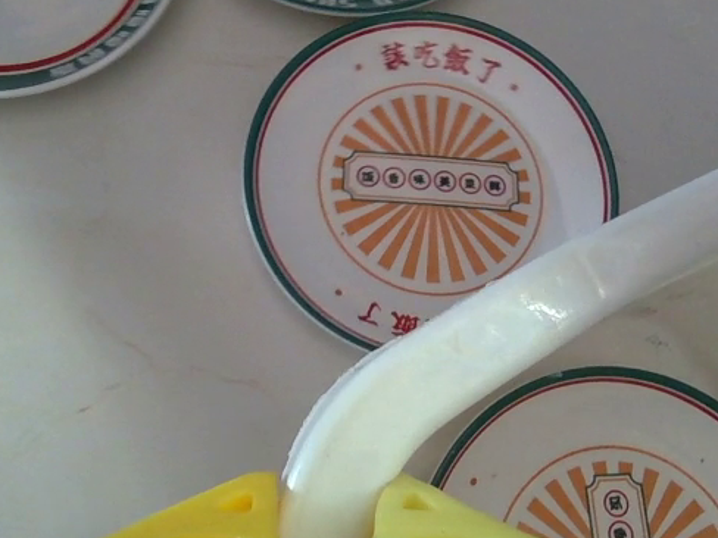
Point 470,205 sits 0.293 m from the camera.
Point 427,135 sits 0.302 m from the camera.
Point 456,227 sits 0.289 m from the camera.
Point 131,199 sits 0.272 m from the camera.
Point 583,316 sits 0.096 m from the camera.
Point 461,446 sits 0.256 m from the camera.
